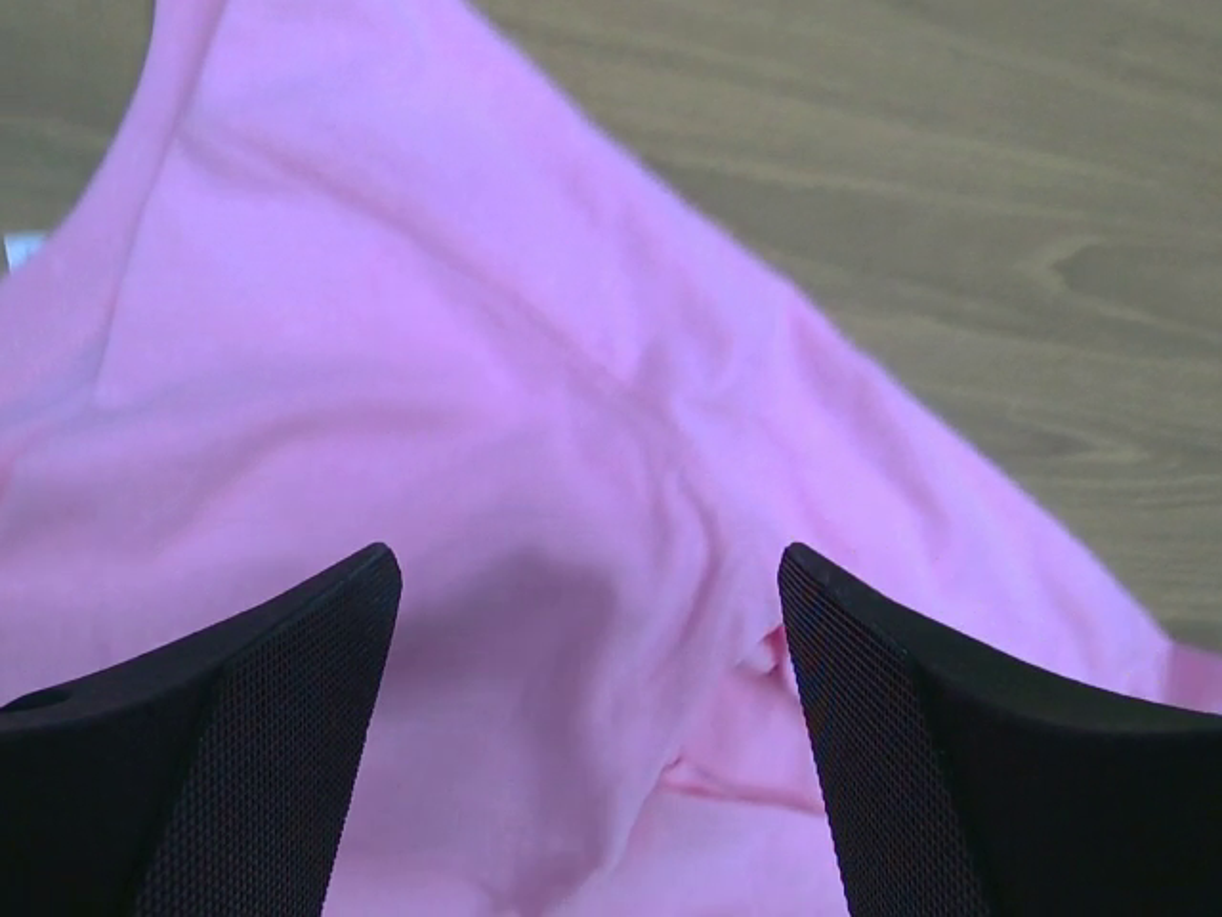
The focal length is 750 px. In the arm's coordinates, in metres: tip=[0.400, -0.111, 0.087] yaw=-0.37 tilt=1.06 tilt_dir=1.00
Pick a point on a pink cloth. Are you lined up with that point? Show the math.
Pink cloth: at (358, 297)
Spot straight below the gripper: (530, 567)
Gap right in the image ~ -0.046 m
Gap up in the image ~ 0.071 m
Image right, in the arm's axes = (cos(yaw), sin(yaw)) = (cos(-0.37), sin(-0.37)) = (0.932, -0.362)
Image up, in the arm's axes = (-sin(yaw), cos(yaw)) = (0.362, 0.932)
Move = gap right * image right + gap up * image up = -0.046 * (0.932, -0.362) + 0.071 * (0.362, 0.932) = (-0.017, 0.083) m
Target = tip + move = (0.400, -0.111) + (-0.017, 0.083) = (0.383, -0.028) m
Length of the move = sqrt((-0.017)**2 + 0.083**2) = 0.085 m
Lined up (within 0.02 m)? 0.085 >= 0.02, so no
